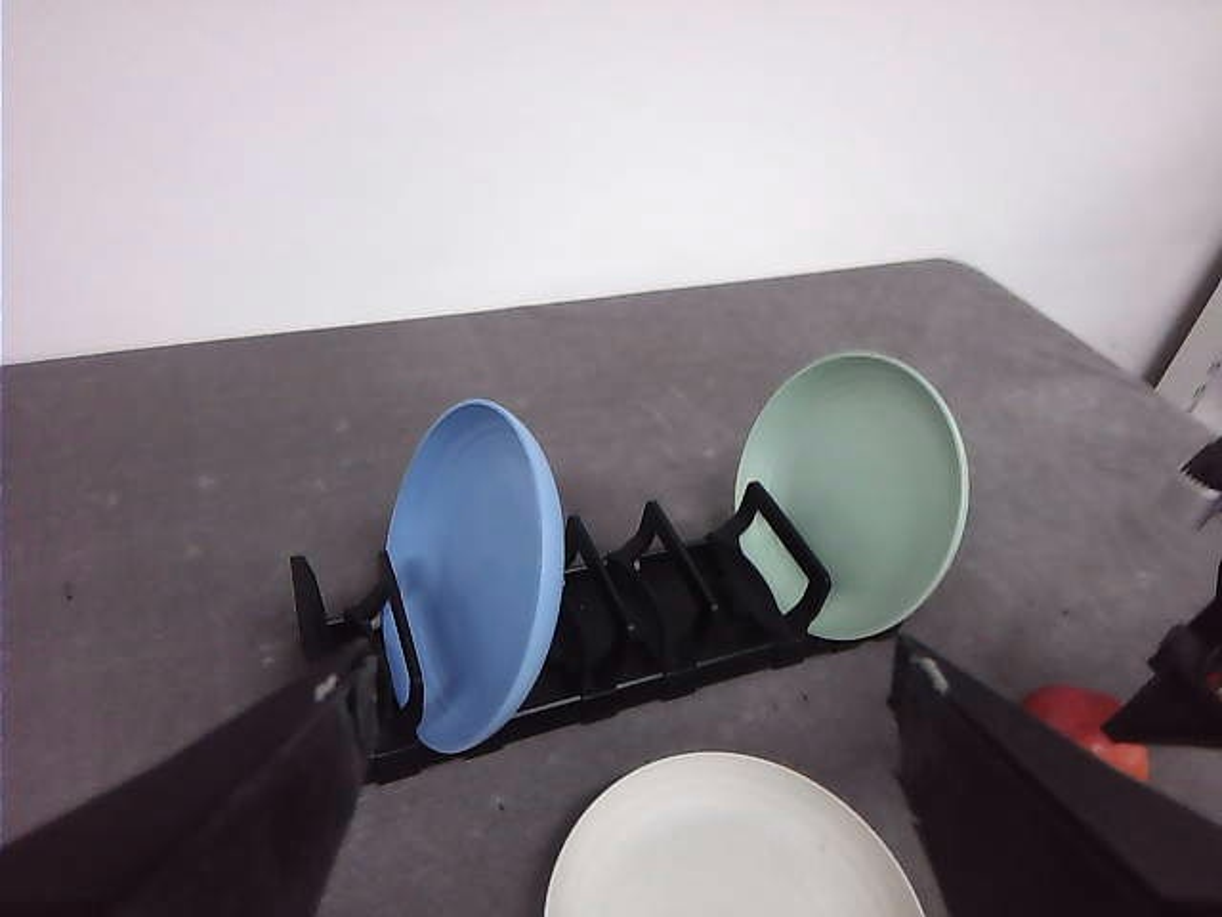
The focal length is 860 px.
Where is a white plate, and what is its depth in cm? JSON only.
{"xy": [736, 841], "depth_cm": 50.0}
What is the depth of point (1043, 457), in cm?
85.0
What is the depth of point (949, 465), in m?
0.55
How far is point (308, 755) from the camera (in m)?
0.10
